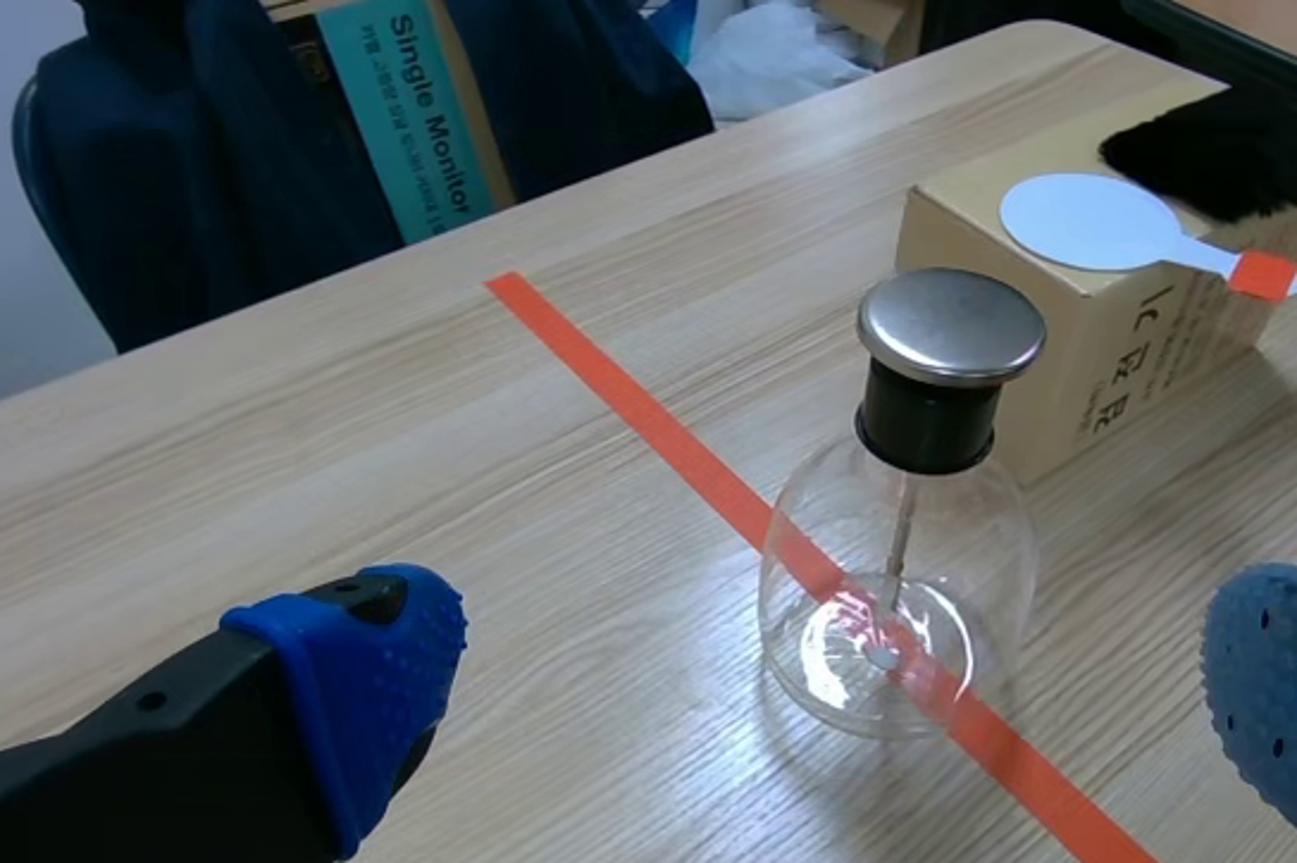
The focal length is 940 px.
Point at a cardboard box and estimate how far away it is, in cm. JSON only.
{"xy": [375, 41], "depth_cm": 54.1}
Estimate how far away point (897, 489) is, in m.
0.278
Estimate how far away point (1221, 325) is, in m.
0.433
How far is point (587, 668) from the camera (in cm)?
35.9
